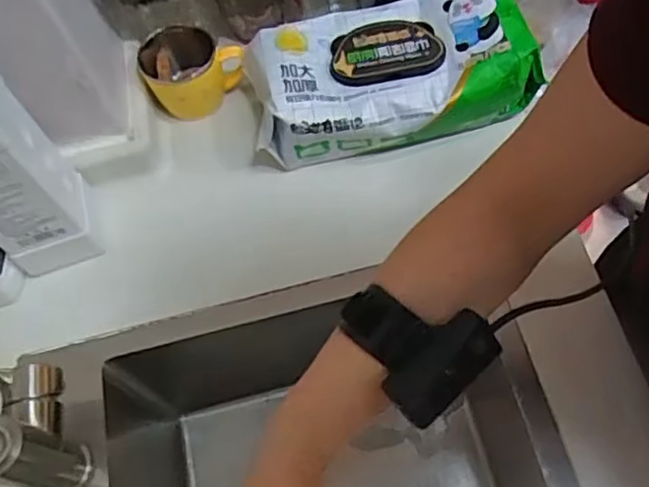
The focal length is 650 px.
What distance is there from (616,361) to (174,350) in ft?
1.306

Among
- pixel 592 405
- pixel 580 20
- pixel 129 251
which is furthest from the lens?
pixel 580 20

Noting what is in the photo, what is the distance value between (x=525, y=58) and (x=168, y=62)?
0.369 meters

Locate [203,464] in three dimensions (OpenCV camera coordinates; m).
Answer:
(-0.135, 0.248, 0.743)

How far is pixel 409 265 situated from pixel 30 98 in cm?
40.9

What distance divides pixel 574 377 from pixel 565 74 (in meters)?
0.303

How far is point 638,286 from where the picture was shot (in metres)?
0.494

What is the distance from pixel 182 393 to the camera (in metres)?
0.710

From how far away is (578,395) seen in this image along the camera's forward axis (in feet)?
1.796

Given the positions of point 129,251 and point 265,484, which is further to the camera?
point 129,251

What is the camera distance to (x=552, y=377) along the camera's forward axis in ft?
1.818

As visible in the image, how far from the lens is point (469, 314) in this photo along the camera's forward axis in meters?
0.373

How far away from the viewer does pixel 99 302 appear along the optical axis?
0.656 m

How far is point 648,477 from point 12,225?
576mm

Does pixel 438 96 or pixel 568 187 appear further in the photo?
pixel 438 96

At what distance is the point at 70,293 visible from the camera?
657 mm

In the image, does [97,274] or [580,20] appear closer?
[97,274]

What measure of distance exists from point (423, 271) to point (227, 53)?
0.398m

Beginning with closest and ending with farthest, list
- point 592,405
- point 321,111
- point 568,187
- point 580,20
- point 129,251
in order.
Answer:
point 568,187 → point 592,405 → point 321,111 → point 129,251 → point 580,20

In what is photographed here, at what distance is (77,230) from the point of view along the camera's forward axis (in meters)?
0.615

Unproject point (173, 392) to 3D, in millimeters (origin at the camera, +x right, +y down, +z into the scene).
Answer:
(-157, 157, 699)

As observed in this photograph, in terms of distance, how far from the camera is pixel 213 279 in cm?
67.5

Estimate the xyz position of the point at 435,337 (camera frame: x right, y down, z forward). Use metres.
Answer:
(0.065, 0.055, 0.377)
